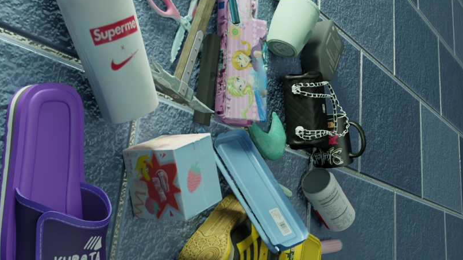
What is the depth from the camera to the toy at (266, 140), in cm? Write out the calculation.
Edges: (255, 123), (277, 159)
Physical size across the line of sight ≈ 7.7 cm
Size in the image = √((277 - 255)² + (159 - 123)²) = 42 px
Focal length ≈ 530 px
Depth = focal length × physical size / size in the image = 530 × 7.7 / 42 = 97.2 cm
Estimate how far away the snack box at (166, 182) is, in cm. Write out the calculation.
Edges: (127, 176), (218, 176)
Physical size across the line of sight ≈ 11.9 cm
Size in the image = 218 - 127 = 91 px
Depth = focal length × physical size / size in the image = 530 × 11.9 / 91 = 69.3 cm
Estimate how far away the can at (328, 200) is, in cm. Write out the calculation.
Edges: (309, 170), (346, 228)
Physical size across the line of sight ≈ 14.1 cm
Size in the image = √((346 - 309)² + (228 - 170)²) = 69 px
Depth = focal length × physical size / size in the image = 530 × 14.1 / 69 = 108.3 cm
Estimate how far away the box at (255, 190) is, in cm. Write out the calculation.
Edges: (221, 133), (292, 247)
Physical size across the line of sight ≈ 20.0 cm
Size in the image = √((292 - 221)² + (247 - 133)²) = 134 px
Depth = focal length × physical size / size in the image = 530 × 20.0 / 134 = 79.1 cm
